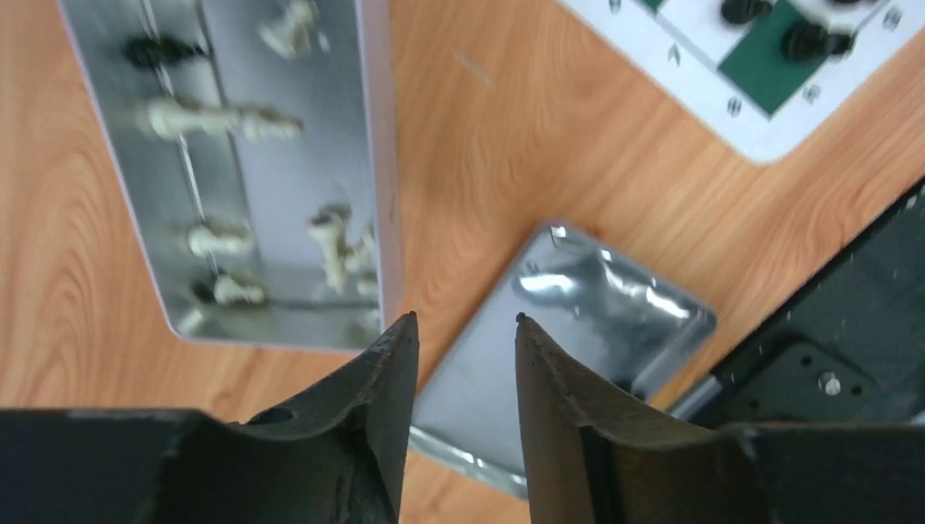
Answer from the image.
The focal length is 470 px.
gap fingertips the black pawn at pixel column 811, row 44 - 0.190 metres
fingertips to the board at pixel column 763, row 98 - 0.178 metres
the metal tin at pixel column 631, row 324 lateral offset relative to the gripper - right 0.095 metres
the metal tin at pixel column 631, row 324 ahead of fingertips along the approach axis - 0.068 metres
